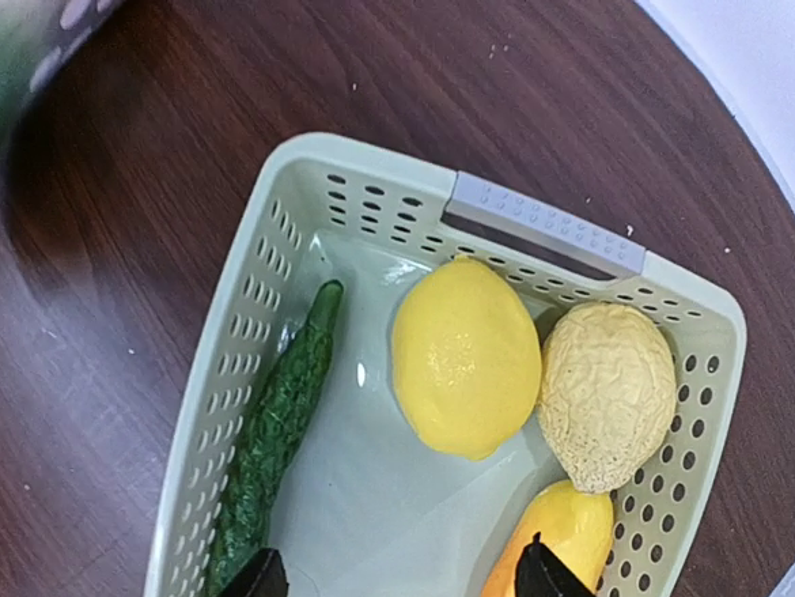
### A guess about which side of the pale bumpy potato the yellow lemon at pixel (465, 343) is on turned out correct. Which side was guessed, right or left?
Left.

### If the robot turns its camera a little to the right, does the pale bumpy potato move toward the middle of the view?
Yes.

